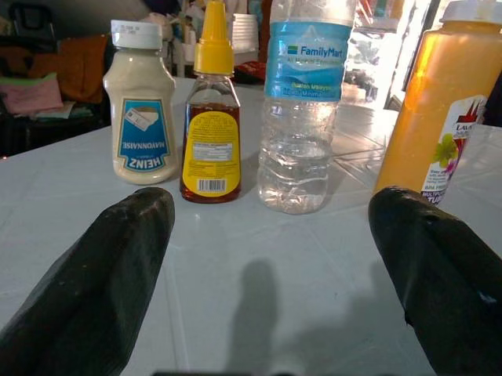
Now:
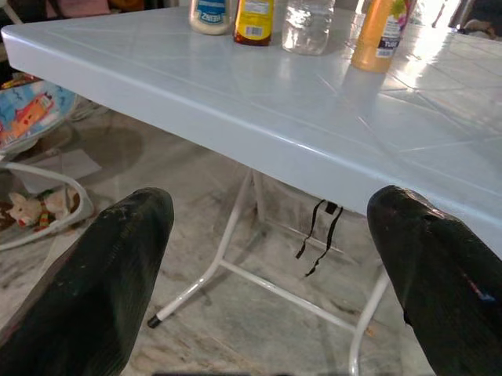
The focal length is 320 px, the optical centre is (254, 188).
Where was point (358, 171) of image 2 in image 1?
out of view
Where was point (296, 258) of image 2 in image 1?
out of view
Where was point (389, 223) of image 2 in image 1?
on the gripper
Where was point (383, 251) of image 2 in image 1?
on the gripper
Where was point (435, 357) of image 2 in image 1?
on the gripper
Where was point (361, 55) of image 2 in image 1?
hidden
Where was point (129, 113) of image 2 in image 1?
out of view
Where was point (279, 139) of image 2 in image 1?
out of view
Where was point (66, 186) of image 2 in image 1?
out of view
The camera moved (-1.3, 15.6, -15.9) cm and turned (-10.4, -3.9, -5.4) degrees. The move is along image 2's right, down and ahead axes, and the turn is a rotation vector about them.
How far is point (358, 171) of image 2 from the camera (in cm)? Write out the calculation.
Same point in image 1: out of view, so can't triangulate
Depth ~ 22.0 cm
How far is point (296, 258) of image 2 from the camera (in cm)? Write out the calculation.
Same point in image 1: out of view, so can't triangulate
Depth ~ 106.3 cm
